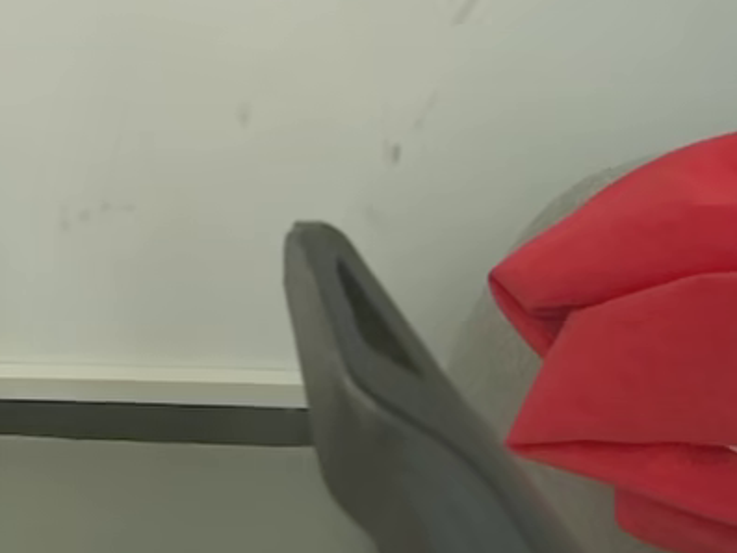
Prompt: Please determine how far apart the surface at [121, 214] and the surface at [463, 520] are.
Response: It's about 52.7cm.

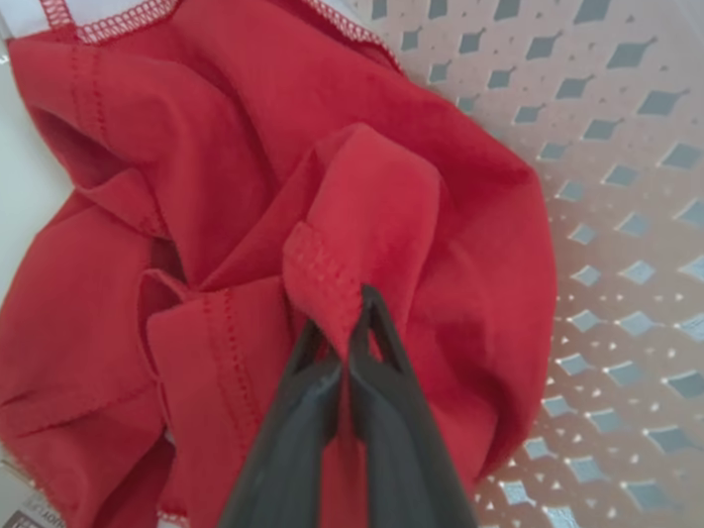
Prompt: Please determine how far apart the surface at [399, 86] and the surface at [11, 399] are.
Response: It's about 16.1cm.

